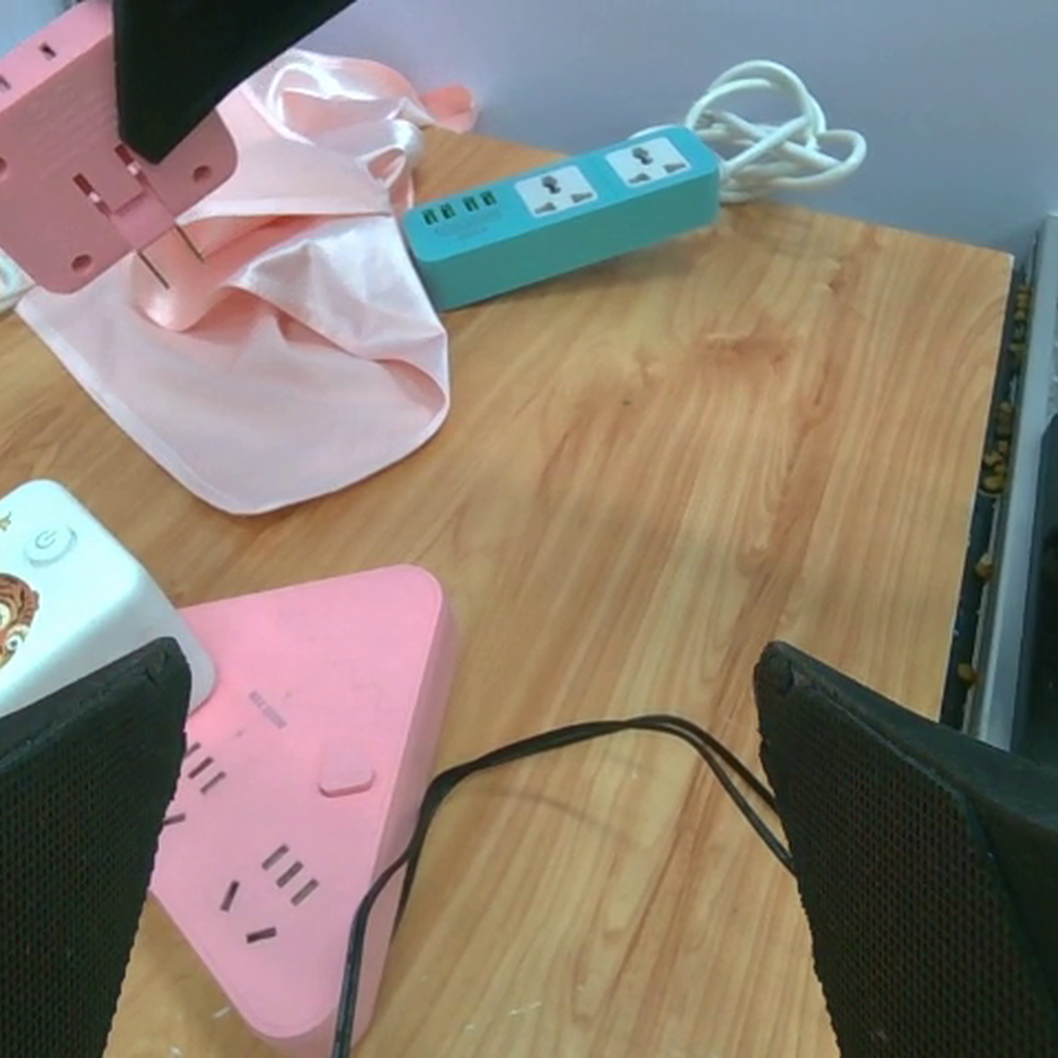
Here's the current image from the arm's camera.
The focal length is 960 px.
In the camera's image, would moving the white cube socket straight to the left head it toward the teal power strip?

no

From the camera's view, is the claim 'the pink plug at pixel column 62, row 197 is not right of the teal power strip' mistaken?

no

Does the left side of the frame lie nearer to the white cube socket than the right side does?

yes

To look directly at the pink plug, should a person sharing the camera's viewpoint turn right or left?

left

